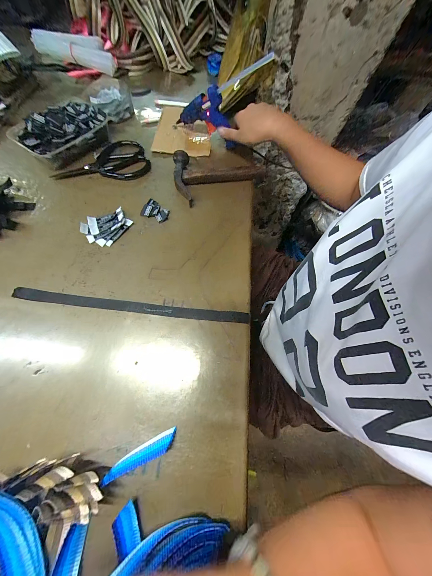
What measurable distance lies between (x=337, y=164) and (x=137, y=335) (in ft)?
1.540

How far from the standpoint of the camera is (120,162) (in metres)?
0.431

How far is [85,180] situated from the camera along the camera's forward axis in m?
0.411

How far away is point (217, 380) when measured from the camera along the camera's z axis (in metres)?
0.284

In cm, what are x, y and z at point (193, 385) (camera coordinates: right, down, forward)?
(-3.1, 13.3, 27.9)

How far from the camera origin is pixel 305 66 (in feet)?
1.331

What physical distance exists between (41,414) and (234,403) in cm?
24.8

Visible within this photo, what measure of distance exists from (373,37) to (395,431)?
0.598m

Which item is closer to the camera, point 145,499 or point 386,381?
point 386,381

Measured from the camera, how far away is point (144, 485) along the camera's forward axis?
0.778 feet

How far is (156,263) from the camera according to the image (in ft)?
1.143

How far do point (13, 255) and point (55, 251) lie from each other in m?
0.063

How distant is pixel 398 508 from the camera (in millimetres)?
183

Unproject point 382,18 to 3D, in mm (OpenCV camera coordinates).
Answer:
(273, -443, 342)

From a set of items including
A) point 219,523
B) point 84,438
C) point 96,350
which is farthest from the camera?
point 96,350

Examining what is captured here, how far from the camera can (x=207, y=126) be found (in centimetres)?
46.2

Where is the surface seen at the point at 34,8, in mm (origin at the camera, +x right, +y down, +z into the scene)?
(-585, -899, 666)

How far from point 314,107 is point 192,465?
2.283ft

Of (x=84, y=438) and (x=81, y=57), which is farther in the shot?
(x=81, y=57)

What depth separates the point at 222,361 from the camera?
29.3 centimetres

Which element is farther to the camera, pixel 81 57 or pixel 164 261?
pixel 81 57

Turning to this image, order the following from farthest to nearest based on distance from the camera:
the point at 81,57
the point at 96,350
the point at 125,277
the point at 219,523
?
the point at 81,57 > the point at 125,277 > the point at 96,350 > the point at 219,523

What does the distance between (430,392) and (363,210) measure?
18.3cm
